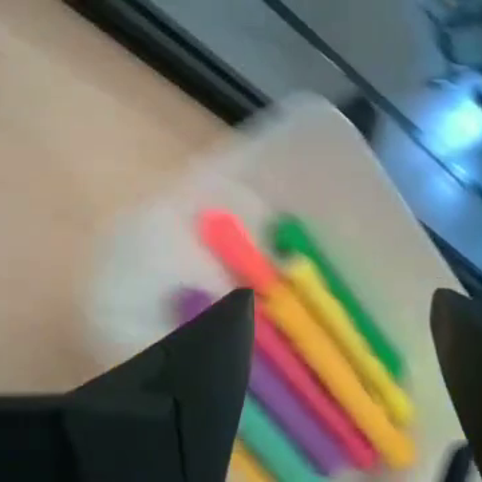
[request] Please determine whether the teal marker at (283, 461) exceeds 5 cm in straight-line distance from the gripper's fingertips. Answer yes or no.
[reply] Yes
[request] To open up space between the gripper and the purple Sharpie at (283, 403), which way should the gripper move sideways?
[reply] Right
